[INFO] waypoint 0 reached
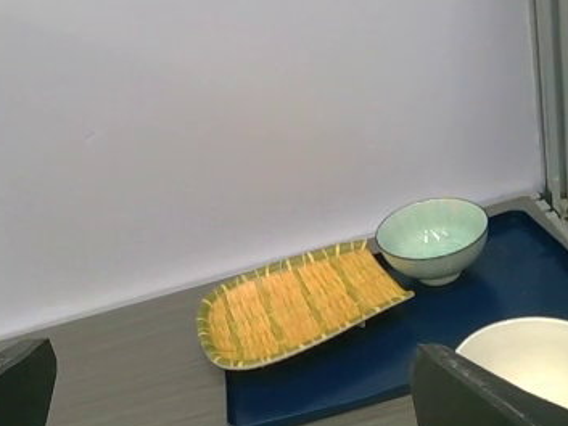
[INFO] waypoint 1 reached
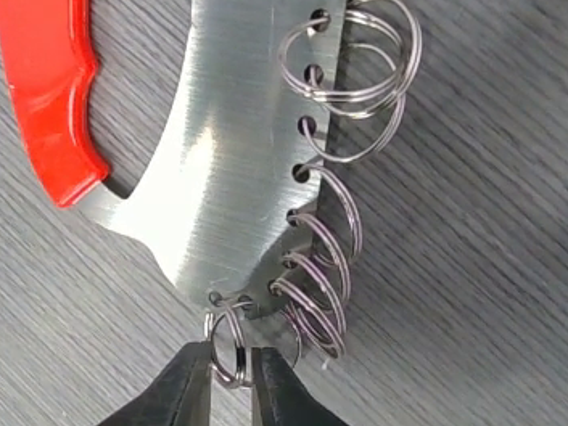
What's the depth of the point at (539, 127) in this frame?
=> That's 0.117 meters.
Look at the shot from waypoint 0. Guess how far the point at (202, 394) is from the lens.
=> I'd say 0.615 meters.
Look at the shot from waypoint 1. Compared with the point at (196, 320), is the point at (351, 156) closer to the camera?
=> Yes.
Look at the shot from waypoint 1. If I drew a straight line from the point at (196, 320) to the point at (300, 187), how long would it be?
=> Estimated: 0.052 meters.
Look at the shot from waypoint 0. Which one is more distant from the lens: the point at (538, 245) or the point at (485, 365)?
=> That would be the point at (538, 245).
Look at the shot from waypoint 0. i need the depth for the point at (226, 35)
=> Roughly 0.702 meters from the viewpoint.
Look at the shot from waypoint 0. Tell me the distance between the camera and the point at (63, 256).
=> The camera is 0.808 meters from the point at (63, 256).
